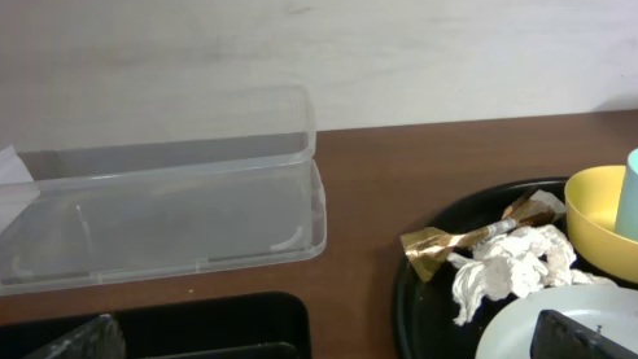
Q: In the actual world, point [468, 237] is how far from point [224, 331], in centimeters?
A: 19.5 centimeters.
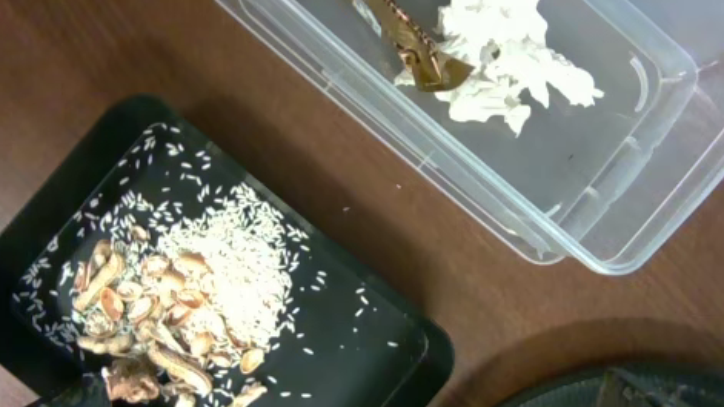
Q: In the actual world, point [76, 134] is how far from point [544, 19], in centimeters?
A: 34.1 centimeters.
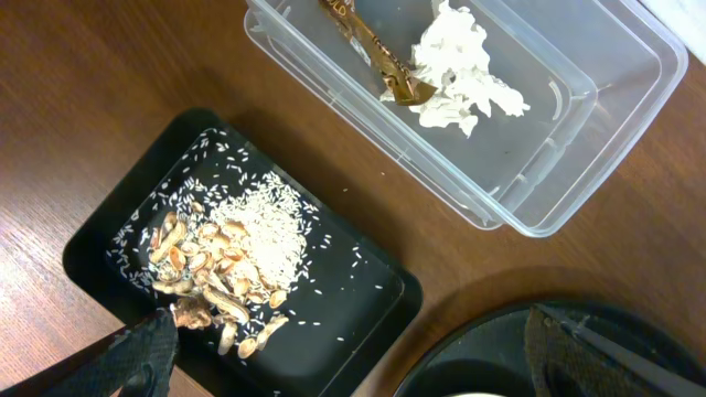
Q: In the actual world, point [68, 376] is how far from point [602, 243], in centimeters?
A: 42.5 centimeters.
